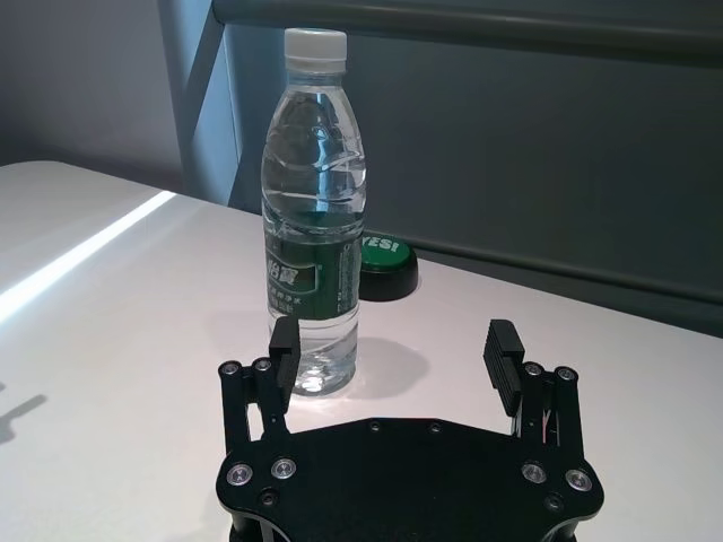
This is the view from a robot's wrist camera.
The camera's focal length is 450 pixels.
Which is the closer of the two, the button or the bottle? -> bottle
How long is the bottle, measured along its longest visible side (centimeters)? Number only. -> 22.3
I need the width of the bottle. Report lengths in centimeters. Number only. -> 5.8
